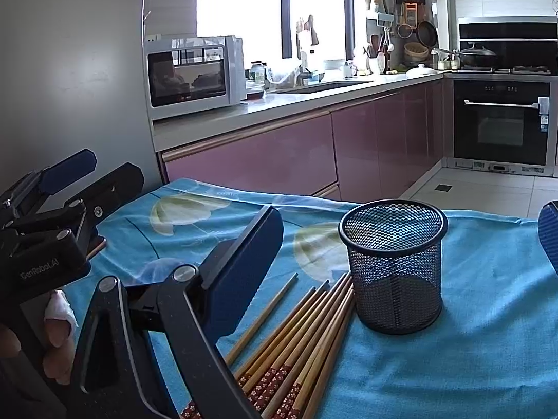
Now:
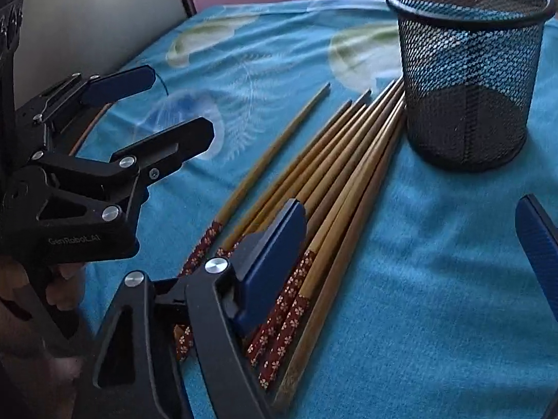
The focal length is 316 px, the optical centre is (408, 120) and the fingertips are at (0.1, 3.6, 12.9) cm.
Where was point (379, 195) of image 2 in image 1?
[340, 351]
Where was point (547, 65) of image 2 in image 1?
[462, 251]
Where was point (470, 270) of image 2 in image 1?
[404, 391]
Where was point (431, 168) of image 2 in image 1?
[375, 333]
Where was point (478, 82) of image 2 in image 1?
[402, 274]
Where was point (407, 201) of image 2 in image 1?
[360, 354]
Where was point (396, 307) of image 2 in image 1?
[358, 414]
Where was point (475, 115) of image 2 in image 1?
[400, 299]
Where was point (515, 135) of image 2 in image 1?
[432, 308]
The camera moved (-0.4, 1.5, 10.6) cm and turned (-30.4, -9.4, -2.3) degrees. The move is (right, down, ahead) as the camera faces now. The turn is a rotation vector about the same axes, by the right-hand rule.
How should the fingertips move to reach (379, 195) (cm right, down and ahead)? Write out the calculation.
In image 1: (340, 351)
Lens distortion: too large to triangulate
Depth ≈ 18.0 cm
Right of the camera = (x − centre x) × depth / focal length = (379 − 408) × 18.0 / 316 = -1.7 cm
Down from the camera = (y − centre y) × depth / focal length = (195 − 120) × 18.0 / 316 = 4.3 cm
Offset = (right, down, depth) − fingertips = (-1.7, 4.3, 18.0) − (0.1, 3.6, 12.9) = (-1.8, 0.7, 5.1) cm
Between the fingers? no
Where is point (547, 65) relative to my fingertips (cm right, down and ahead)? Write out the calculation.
In image 1: (462, 251)
Lens distortion: too large to triangulate
Depth ≈ 26.4 cm
Right of the camera ≈ 12.6 cm
Down from the camera ≈ -5.0 cm
Offset = (right, down, depth) − fingertips = (12.6, -5.0, 26.4) − (0.1, 3.6, 12.9) = (12.5, -8.6, 13.5) cm
Between the fingers? no
